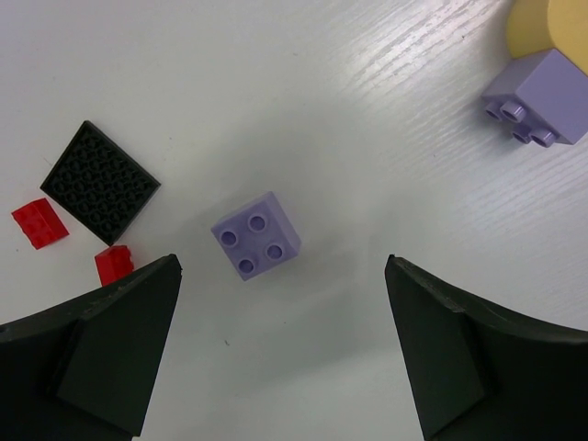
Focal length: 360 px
Q: I'd like the distance from the camera to pixel (533, 214). Answer in inches.
A: Close to 6.8 inches.
Q: I'd like the distance from the camera to pixel (455, 244). Answer in inches.
A: Close to 7.1 inches.
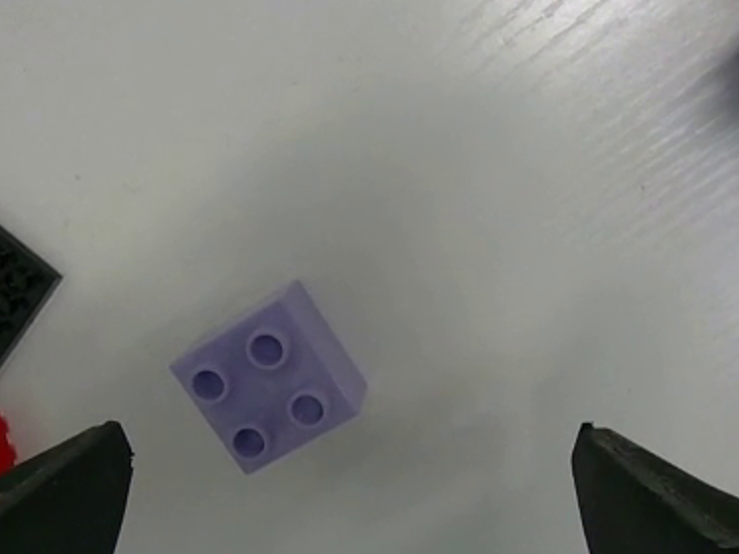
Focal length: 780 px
Q: I'd like the distance from the camera to pixel (686, 527). Answer in inches.
A: Close to 3.6 inches.
Q: I'd like the distance from the camera to pixel (674, 384). Answer in inches.
A: Close to 7.1 inches.
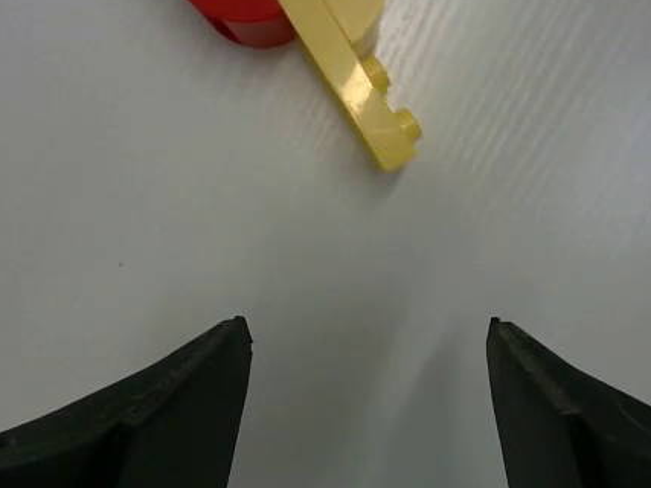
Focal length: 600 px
Q: I'd like the distance from the camera to pixel (279, 325). Answer in inches.
A: Close to 7.4 inches.
Q: I'd like the distance from the camera to pixel (348, 2). Answer in inches.
A: Close to 5.8 inches.
